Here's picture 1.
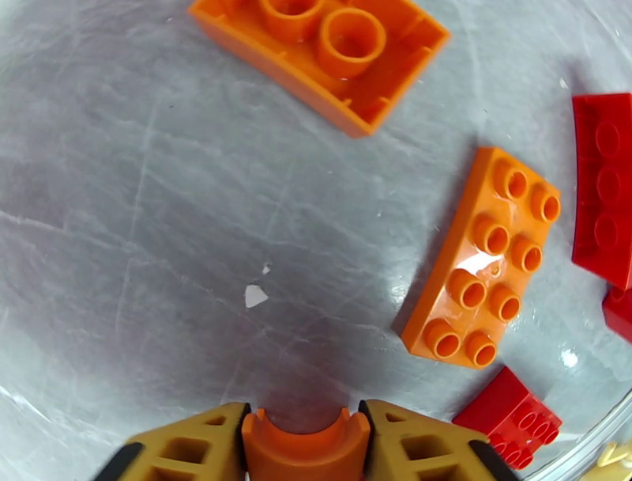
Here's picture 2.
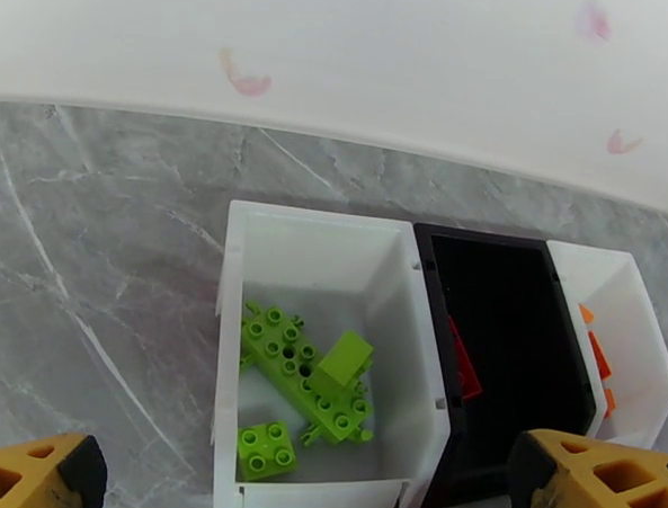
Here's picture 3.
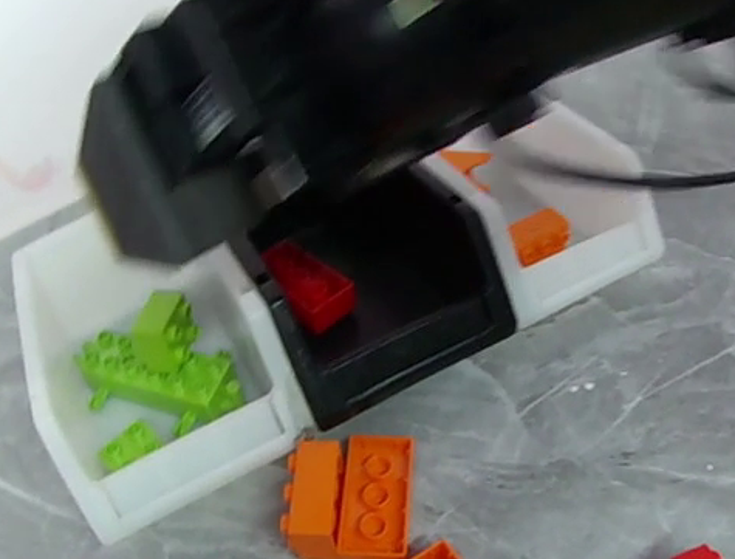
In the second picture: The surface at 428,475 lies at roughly 0.243 m from the camera.
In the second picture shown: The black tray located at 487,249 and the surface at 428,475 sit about 0.167 m from each other.
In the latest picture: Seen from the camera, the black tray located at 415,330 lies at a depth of 0.326 m.
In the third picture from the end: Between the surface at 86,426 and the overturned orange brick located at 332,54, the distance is 0.168 m.
